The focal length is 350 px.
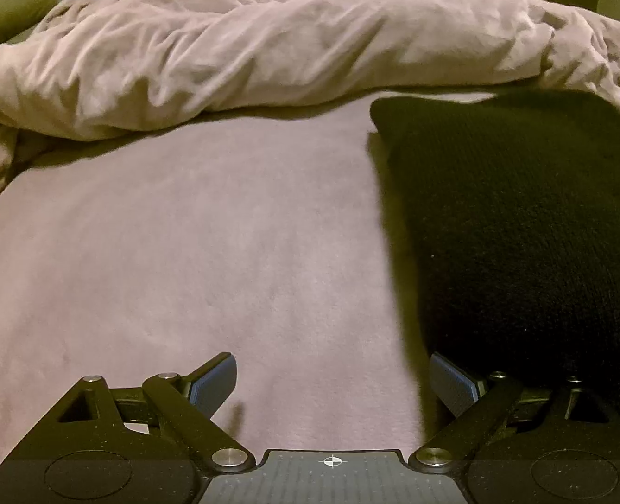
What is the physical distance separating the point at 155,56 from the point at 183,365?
0.392 meters

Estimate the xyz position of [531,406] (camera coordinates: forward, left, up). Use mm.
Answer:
(74, -61, -42)

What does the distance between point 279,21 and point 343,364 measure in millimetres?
399

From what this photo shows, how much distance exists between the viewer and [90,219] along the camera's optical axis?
0.304 meters

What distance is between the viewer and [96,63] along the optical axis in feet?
1.157

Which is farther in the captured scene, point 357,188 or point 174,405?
point 357,188

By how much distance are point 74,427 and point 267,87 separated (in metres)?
0.403

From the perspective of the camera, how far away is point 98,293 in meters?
0.234

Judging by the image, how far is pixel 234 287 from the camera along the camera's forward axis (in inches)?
8.83

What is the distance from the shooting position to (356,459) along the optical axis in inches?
2.36

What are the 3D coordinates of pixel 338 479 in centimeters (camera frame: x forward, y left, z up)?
(5.4, -0.5, -4.2)

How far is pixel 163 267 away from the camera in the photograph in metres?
0.244

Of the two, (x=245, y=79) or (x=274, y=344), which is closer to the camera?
(x=274, y=344)

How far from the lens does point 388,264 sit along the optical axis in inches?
8.93

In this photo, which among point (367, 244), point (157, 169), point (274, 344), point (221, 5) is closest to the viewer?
point (274, 344)

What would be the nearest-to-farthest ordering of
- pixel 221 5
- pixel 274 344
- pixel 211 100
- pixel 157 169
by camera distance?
pixel 274 344
pixel 157 169
pixel 211 100
pixel 221 5

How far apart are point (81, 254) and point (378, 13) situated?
42.0cm

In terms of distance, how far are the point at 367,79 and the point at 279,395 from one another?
374 mm

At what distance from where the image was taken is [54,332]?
0.692 feet

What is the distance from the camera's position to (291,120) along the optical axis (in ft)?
1.265

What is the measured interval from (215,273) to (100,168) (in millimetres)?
280

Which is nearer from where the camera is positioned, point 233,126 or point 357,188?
point 357,188

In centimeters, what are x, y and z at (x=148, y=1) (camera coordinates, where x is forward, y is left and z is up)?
(41.1, 27.2, 41.4)
